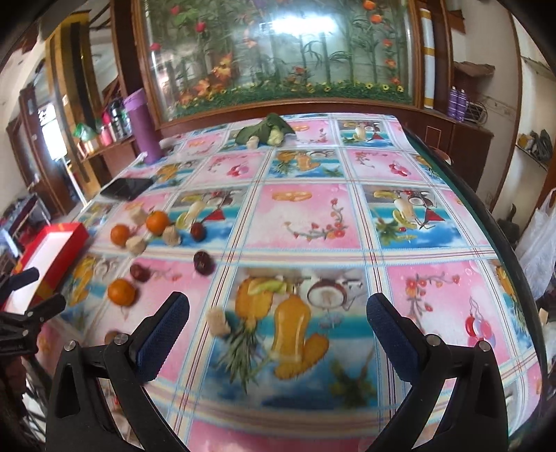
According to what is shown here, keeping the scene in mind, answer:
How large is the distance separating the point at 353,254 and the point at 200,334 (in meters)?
0.161

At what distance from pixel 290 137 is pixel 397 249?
0.393 meters

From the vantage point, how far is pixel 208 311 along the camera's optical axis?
0.546 feet

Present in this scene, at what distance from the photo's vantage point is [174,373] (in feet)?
0.420

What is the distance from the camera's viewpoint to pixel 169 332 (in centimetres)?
7.8

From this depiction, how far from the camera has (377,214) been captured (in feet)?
0.794

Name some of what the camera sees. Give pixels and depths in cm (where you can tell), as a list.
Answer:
- beige chunk [218,322]: 15.3 cm
- plastic bag [542,243]

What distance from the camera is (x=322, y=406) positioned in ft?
0.341

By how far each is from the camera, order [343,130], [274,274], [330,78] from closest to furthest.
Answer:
[274,274] → [343,130] → [330,78]

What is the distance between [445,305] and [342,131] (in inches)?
17.68

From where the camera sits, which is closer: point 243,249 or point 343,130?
point 243,249

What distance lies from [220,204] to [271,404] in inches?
9.94

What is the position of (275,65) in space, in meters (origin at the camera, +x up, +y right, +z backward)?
(1.028, -0.006, -1.030)

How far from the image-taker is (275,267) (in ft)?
0.665

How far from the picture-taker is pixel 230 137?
0.529 meters

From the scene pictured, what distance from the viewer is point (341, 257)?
202 mm

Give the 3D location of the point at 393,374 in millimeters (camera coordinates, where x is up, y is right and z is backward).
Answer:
(-102, 83, -110)
